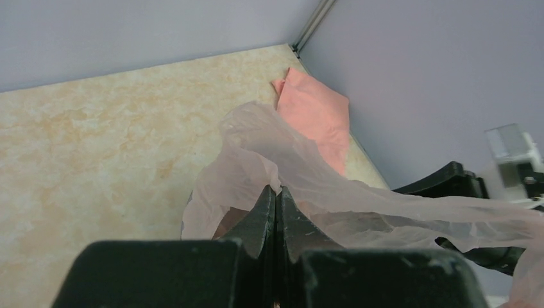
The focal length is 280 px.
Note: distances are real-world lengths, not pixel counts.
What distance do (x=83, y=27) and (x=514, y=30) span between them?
0.833m

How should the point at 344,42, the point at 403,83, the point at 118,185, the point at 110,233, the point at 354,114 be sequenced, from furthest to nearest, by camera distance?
the point at 354,114, the point at 344,42, the point at 403,83, the point at 118,185, the point at 110,233

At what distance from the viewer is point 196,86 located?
69.2cm

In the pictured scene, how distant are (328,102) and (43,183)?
708 mm

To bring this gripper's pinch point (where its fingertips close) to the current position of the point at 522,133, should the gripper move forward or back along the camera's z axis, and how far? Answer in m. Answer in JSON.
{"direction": "forward", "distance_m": 0.068}

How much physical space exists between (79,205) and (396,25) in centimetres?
82.1

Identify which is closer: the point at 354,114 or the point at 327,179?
the point at 327,179

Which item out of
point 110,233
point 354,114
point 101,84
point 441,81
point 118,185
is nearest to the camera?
point 110,233

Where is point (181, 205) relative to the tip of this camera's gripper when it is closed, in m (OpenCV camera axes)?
(-0.189, 0.084, 0.403)

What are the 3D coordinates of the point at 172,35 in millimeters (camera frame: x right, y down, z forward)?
(-235, -267, 620)

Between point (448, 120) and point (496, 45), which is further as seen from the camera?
point (448, 120)

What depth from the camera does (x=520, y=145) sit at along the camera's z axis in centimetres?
21.1

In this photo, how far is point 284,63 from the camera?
87.2cm

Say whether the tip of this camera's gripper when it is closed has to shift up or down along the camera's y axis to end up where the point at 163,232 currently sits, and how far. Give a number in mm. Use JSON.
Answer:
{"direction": "down", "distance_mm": 127}

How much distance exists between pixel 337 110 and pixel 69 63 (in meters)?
0.676

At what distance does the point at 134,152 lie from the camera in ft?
1.823

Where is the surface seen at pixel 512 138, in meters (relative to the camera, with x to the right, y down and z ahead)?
(0.188, -0.013, 0.218)

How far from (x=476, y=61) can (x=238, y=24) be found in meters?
0.574

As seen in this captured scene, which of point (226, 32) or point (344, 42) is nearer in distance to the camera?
point (226, 32)

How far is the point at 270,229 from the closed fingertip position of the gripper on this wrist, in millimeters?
61

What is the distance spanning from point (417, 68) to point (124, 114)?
2.365 feet

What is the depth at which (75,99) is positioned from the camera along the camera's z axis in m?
0.549

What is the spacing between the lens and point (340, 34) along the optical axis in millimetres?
850

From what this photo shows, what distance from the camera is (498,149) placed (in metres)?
0.218

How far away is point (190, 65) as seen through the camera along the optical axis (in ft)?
2.334

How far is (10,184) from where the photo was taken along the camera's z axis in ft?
1.471

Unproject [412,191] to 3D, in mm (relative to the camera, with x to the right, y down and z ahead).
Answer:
(148, 41, 300)
